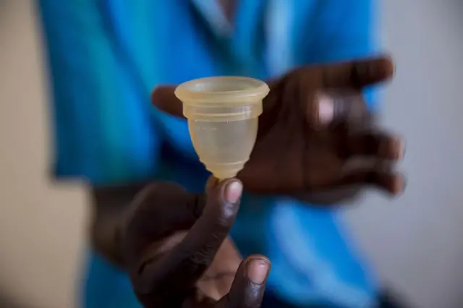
Prompt: The silicone cup located at (223,120) or pixel (378,178), which one's closer? Use a full sentence.
Response: For pixel (378,178) versus the silicone cup located at (223,120), closer to the camera is the silicone cup located at (223,120).

Prompt: Which is further off, pixel (200,95) or pixel (383,171)? Use a full sentence.
Response: In terms of distance to the camera, between pixel (200,95) and pixel (383,171) the larger belongs to pixel (383,171).

Prompt: The silicone cup located at (223,120) and pixel (200,95): distance? Use a full sentence.
Response: Between the silicone cup located at (223,120) and pixel (200,95), the distance is 16 mm.

Prompt: What is the distance between the camera and pixel (375,144)? Use a full sentence.
Response: Pixel (375,144) is at a depth of 454 mm.

Prompt: how far pixel (383,171) from pixel (378,178)
Use a full sentence.
Response: The segment joining pixel (383,171) and pixel (378,178) has a length of 5 mm.

